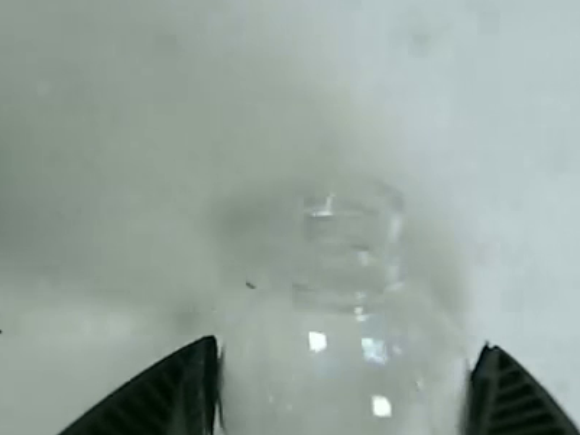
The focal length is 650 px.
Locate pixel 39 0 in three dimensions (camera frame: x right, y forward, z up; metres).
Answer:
(-0.043, 0.113, 0.037)

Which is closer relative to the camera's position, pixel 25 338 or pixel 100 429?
pixel 100 429

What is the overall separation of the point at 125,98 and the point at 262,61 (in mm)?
26

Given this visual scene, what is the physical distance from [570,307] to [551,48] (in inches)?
2.02

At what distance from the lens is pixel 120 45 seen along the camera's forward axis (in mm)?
116

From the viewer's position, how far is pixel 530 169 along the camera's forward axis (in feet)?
0.406

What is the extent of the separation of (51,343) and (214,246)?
44 mm

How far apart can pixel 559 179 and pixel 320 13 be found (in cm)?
5.3

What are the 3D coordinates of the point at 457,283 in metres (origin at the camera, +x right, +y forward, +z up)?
(0.034, 0.133, -0.013)

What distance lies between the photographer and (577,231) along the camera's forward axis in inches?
5.04

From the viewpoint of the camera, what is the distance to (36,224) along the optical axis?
0.421 ft

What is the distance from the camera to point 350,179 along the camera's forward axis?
0.125 meters

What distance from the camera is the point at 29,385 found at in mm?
143

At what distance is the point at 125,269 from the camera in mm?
132

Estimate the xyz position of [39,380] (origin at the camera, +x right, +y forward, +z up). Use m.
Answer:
(-0.056, 0.142, -0.037)

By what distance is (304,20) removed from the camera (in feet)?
0.376

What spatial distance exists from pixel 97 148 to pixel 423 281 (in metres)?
0.069

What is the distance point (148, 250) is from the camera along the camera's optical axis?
13.0cm

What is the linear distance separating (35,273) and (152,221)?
0.028m
